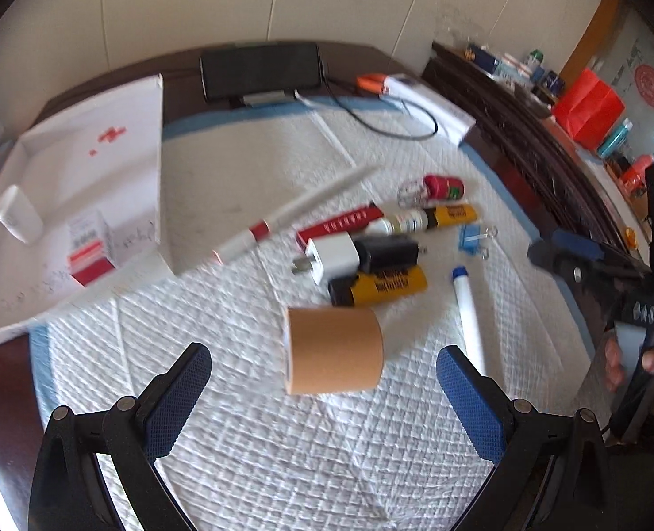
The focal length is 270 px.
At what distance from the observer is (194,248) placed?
189 mm

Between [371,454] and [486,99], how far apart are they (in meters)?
0.833

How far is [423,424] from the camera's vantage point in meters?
0.160

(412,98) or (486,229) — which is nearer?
(486,229)

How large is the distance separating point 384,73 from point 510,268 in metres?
0.445

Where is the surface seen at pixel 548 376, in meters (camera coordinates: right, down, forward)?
(0.231, 0.113, 0.197)

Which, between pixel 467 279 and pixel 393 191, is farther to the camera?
pixel 393 191

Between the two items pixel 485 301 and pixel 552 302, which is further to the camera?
pixel 552 302

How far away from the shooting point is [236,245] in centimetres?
18.7

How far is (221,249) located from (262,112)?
20.1 centimetres

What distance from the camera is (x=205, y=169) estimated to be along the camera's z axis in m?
0.226

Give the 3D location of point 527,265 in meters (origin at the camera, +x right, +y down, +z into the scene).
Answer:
(0.239, -0.003, 0.262)

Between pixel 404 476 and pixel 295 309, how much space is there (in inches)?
5.48

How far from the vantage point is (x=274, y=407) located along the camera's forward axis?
0.489 feet

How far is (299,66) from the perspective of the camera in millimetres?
287

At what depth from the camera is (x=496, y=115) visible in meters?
0.555

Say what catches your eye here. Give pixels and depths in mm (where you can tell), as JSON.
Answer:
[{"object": "white quilted mat", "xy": [282, 449], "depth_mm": 137}, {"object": "black charger", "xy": [386, 253], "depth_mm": 191}, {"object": "tan tape roll", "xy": [333, 350], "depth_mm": 127}, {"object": "white charger", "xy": [329, 257], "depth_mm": 178}, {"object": "red bottle", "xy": [444, 189], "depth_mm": 249}, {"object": "open white box", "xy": [83, 171]}]

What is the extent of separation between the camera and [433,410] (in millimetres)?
166
